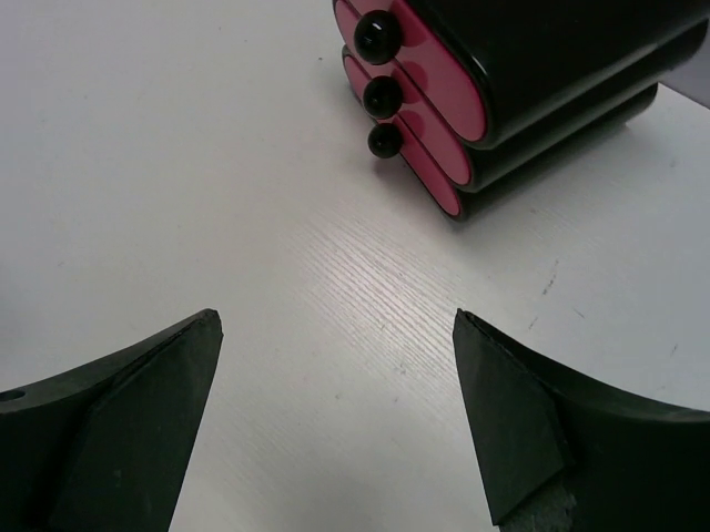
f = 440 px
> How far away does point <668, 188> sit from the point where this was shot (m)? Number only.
0.378
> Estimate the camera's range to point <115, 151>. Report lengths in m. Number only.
0.446
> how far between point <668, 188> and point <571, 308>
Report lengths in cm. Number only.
14.2
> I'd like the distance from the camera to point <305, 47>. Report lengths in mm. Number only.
455
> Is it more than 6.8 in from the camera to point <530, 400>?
no
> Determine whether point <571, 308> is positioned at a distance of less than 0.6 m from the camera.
yes
